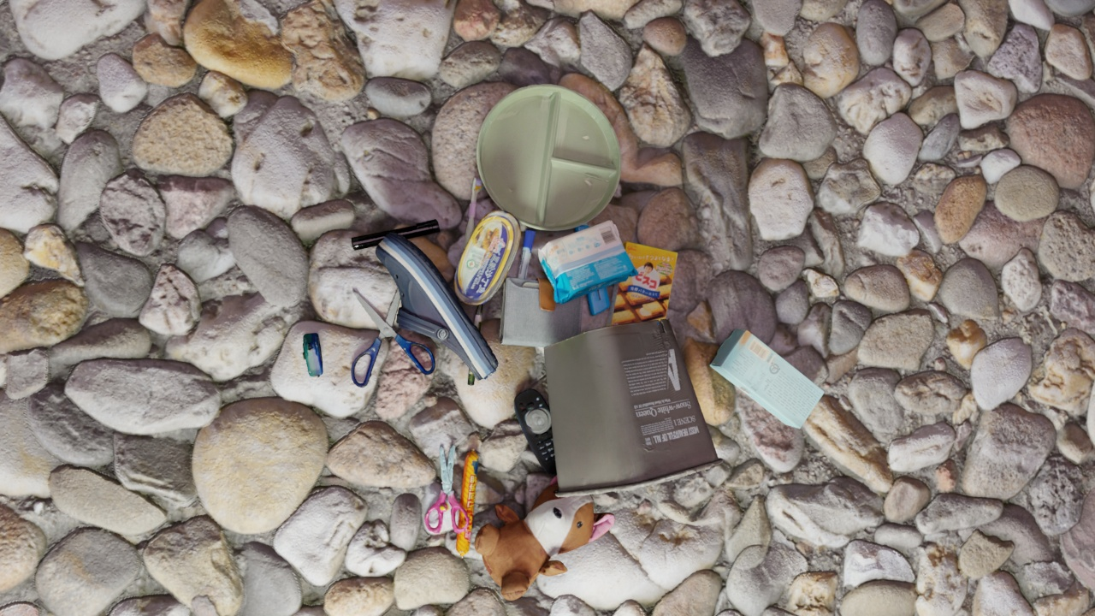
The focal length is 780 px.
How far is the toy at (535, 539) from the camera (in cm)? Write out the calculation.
Edge pixels: (494, 582), (612, 514)
True span parallel to the image plane ≈ 20.1 cm
Span in pixels = √((612 - 494)² + (582 - 514)²) = 136 px
Distance from the camera = focal length · true span / span in pixels = 780 · 20.1 / 136 = 115.3 cm
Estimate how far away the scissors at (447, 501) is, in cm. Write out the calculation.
Edge pixels: (441, 445), (449, 531)
True span parallel to the image plane ≈ 12.9 cm
Span in pixels = √((449 - 441)² + (531 - 445)²) = 86 px
Distance from the camera = focal length · true span / span in pixels = 780 · 12.9 / 86 = 117.0 cm
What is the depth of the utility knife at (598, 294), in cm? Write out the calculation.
Edge pixels: (582, 224), (600, 313)
True span parallel to the image plane ≈ 14.3 cm
Span in pixels = √((600 - 582)² + (313 - 224)²) = 91 px
Distance from the camera = focal length · true span / span in pixels = 780 · 14.3 / 91 = 122.6 cm
